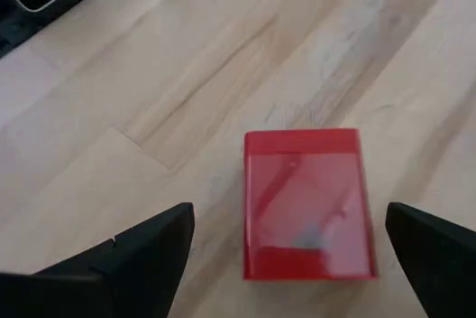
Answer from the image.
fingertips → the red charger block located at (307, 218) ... 11 millimeters.
